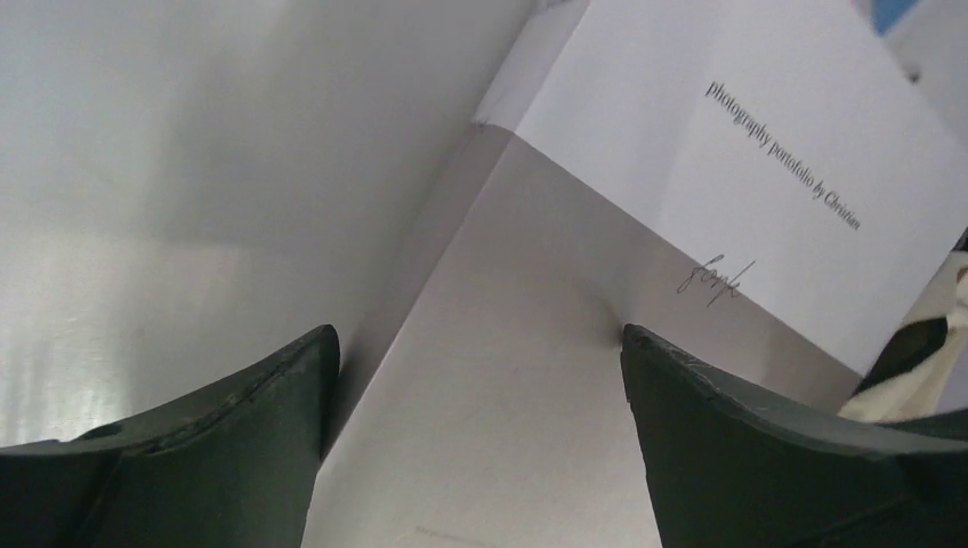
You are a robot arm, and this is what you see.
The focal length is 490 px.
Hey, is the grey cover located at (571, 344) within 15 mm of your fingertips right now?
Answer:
No
